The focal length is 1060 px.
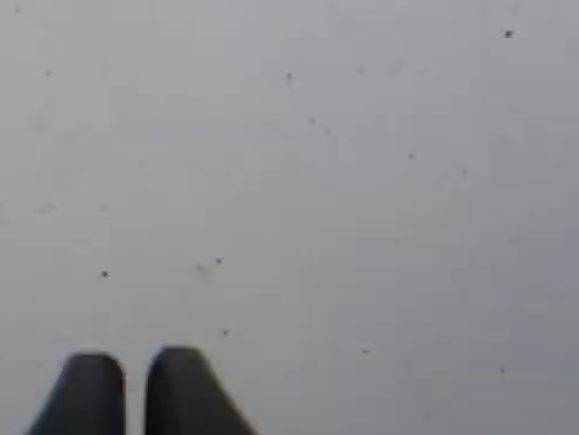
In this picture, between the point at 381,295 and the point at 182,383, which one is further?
the point at 381,295

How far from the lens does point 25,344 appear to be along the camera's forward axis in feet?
0.553

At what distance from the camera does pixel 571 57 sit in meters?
0.181

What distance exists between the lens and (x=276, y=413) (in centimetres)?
18.0

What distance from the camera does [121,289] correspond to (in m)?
0.171

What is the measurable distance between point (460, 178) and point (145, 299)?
0.055 meters

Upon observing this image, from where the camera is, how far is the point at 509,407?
189 millimetres

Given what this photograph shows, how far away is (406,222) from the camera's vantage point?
17.9 cm

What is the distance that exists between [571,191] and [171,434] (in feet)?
0.351

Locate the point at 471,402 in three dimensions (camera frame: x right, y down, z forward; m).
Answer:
(0.030, 0.031, 0.187)

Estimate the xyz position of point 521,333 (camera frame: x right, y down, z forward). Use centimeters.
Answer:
(3.8, 1.9, 18.7)

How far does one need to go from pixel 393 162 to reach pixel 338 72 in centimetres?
1.7

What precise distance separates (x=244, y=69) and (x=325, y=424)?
0.061m

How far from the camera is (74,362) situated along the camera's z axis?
0.112 meters

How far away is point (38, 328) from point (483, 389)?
75 millimetres

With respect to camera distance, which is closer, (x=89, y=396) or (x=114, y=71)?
(x=89, y=396)

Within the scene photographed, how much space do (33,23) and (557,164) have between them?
8.8cm

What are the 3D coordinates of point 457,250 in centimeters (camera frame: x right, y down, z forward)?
(2.7, 0.5, 18.2)

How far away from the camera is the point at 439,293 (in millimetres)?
183

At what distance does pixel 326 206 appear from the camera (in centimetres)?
17.6

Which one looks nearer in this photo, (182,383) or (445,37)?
(182,383)
